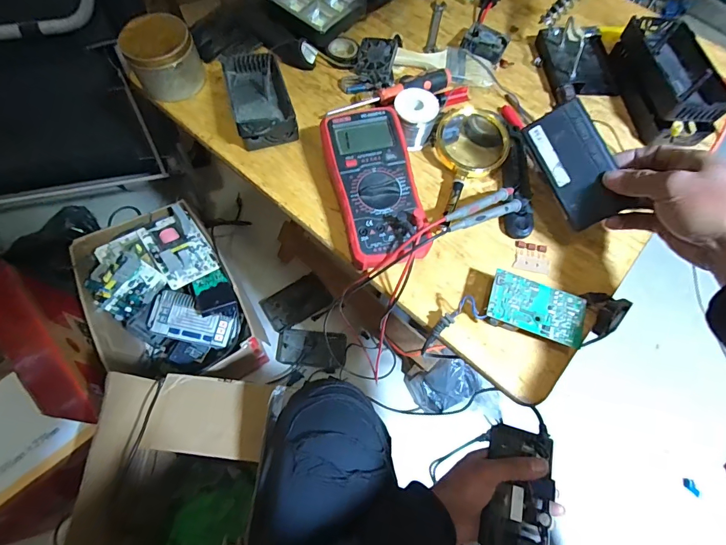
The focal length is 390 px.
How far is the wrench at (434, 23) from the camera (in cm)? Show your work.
Opposite edges: (439, 0), (427, 53)
True size parallel to the image plane ≈ 8.3 cm
Size in the image = √((439 − 427)² + (53 − 0)²) = 54 px
Depth = focal length × true size / size in the image = 390 × 8.3 / 54 = 59.9 cm
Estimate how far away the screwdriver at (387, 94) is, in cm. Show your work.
Opposite edges: (327, 112), (451, 81)
True size parallel to the image plane ≈ 16.7 cm
Size in the image = √((451 − 327)² + (112 − 81)²) = 128 px
Depth = focal length × true size / size in the image = 390 × 16.7 / 128 = 50.9 cm
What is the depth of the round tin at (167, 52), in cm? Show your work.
Opposite edges: (142, 15), (185, 99)
True size parallel to the image plane ≈ 12.1 cm
Size in the image = √((185 − 142)² + (99 − 15)²) = 94 px
Depth = focal length × true size / size in the image = 390 × 12.1 / 94 = 50.2 cm
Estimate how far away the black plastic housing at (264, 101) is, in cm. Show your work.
Opposite edges: (249, 52), (271, 146)
True size parallel to the image plane ≈ 12.2 cm
Size in the image = √((271 − 249)² + (146 − 52)²) = 97 px
Depth = focal length × true size / size in the image = 390 × 12.2 / 97 = 49.1 cm
